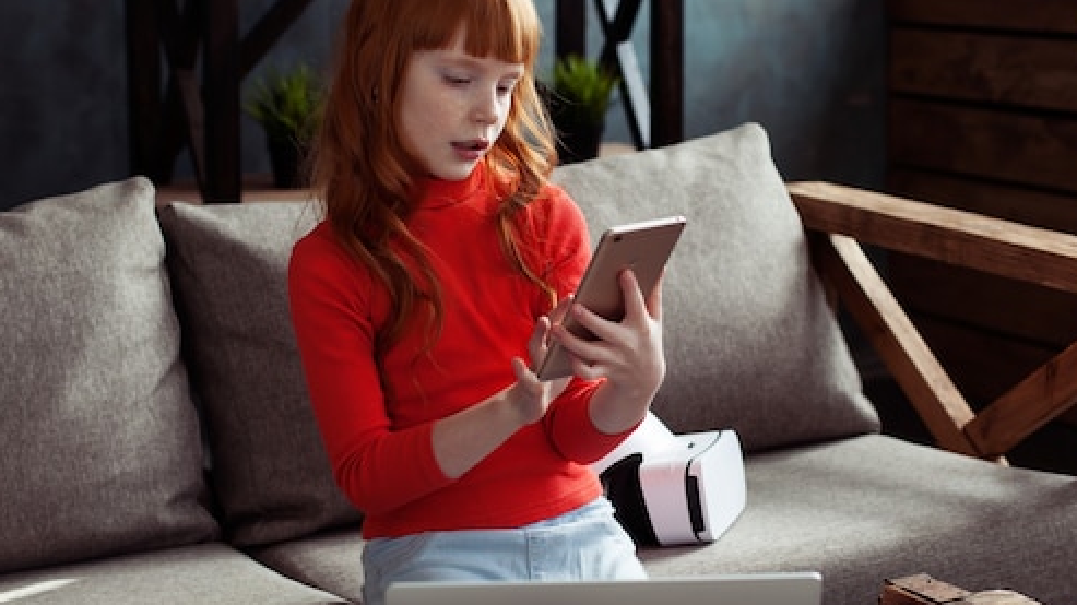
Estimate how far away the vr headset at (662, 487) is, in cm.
231.8
